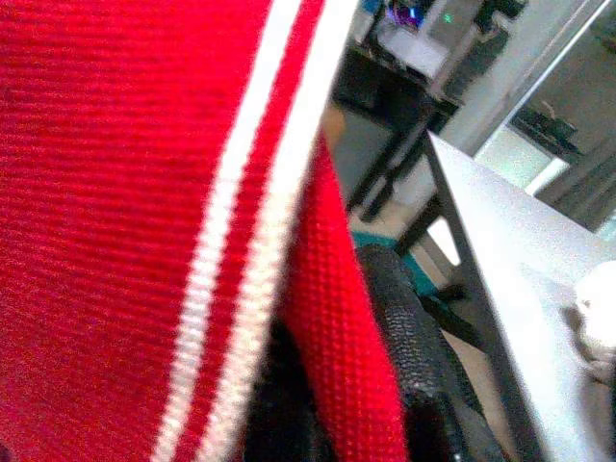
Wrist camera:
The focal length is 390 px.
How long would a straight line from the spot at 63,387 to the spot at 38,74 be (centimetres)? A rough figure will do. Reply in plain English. A straight line from the spot at 63,387 to the spot at 38,74 would be 5 centimetres long.
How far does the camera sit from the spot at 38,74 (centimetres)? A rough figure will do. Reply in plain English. The spot at 38,74 appears at a camera distance of 6 centimetres.
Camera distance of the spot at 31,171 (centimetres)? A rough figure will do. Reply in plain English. The spot at 31,171 lies at roughly 7 centimetres from the camera.
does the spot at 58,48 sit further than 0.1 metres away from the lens No.
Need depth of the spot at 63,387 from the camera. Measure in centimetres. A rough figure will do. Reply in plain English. From the lens, the spot at 63,387 is about 7 centimetres away.
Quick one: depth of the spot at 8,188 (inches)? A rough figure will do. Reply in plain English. Seen from the camera, the spot at 8,188 lies at a depth of 3 inches.
